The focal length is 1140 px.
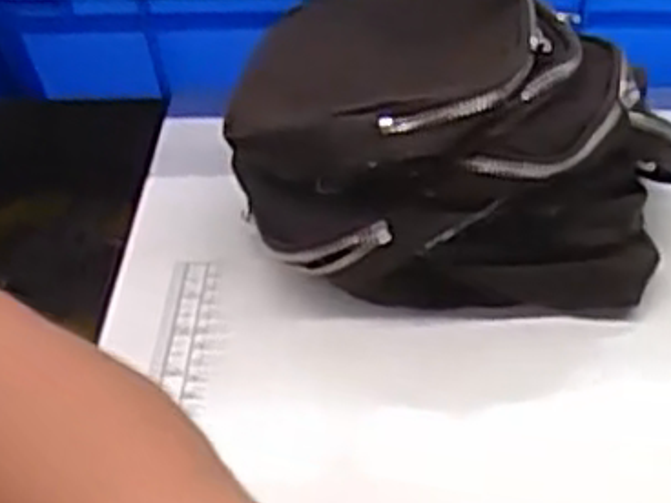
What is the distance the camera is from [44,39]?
648 millimetres

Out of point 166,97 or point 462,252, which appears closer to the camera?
point 462,252

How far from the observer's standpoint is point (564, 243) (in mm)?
489

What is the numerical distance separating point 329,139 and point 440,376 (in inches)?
4.29

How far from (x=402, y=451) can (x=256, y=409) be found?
0.062m

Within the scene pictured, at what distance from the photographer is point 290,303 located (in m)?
0.514

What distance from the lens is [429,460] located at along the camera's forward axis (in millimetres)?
458

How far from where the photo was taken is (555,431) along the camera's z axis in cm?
44.6

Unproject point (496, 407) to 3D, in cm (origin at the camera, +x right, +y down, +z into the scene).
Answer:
(6.4, 6.1, 45.4)

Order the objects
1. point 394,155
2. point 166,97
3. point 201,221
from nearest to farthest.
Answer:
point 394,155 < point 201,221 < point 166,97

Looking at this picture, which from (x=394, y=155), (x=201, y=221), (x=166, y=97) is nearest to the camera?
(x=394, y=155)

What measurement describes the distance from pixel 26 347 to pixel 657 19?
0.414m

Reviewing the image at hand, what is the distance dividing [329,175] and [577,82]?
117 mm

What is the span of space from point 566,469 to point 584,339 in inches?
2.56

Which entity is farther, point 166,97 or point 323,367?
point 166,97

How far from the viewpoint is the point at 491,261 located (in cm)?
48.4

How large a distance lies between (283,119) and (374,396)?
12.5cm

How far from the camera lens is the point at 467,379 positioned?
466mm

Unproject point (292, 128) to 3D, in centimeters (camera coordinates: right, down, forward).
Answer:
(-1.8, -5.3, 49.2)

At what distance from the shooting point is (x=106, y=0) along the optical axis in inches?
24.17

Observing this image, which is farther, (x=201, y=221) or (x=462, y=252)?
(x=201, y=221)

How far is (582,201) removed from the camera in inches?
19.41

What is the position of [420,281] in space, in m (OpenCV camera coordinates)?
(0.037, 0.013, 0.493)
